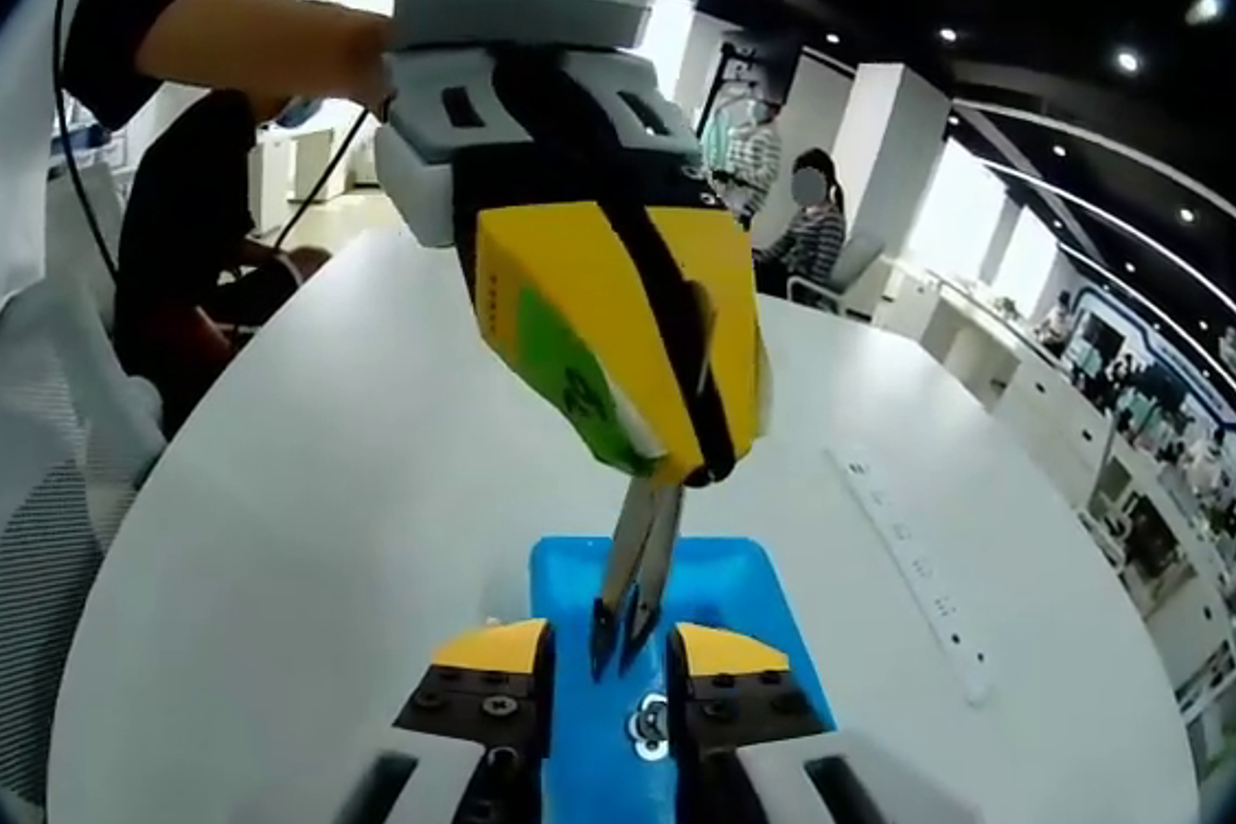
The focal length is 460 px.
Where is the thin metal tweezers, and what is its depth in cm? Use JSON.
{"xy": [647, 527], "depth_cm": 8.9}
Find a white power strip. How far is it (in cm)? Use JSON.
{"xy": [941, 603], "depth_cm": 28.9}
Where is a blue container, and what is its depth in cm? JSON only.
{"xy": [711, 588], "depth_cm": 24.4}
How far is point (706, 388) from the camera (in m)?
0.067
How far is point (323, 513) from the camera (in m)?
0.233
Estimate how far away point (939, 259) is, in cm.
403.9
